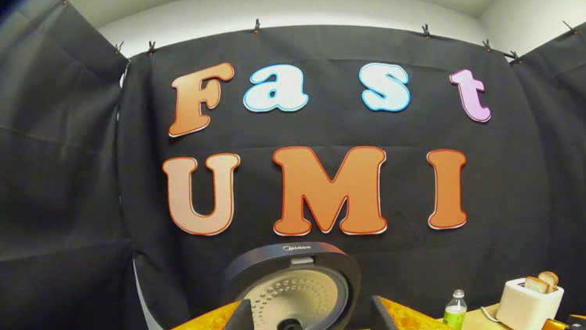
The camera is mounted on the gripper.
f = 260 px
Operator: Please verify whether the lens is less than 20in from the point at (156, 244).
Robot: no
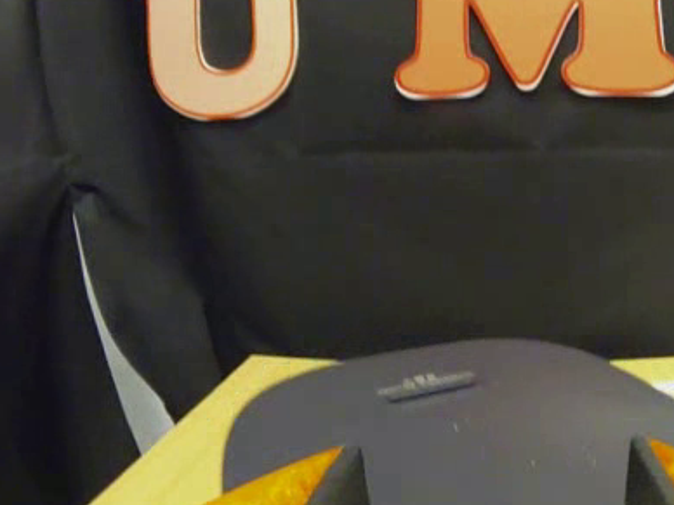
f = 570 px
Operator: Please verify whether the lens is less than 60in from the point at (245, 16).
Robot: yes
